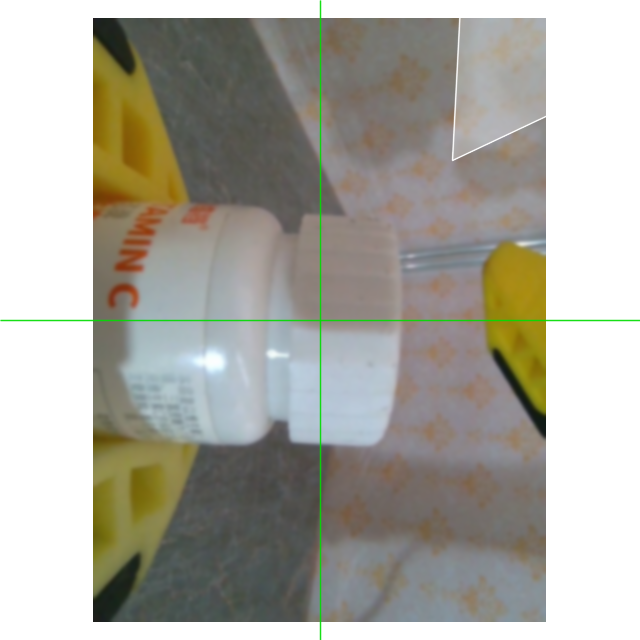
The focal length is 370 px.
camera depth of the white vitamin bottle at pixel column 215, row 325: 5 cm
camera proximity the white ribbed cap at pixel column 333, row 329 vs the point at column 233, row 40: The white ribbed cap at pixel column 333, row 329
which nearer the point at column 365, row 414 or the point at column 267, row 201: The point at column 365, row 414
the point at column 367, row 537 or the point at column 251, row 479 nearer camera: The point at column 251, row 479
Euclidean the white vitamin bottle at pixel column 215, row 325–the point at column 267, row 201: 43 cm
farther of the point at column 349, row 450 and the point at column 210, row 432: The point at column 349, row 450
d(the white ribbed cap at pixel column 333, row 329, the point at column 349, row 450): 63 cm
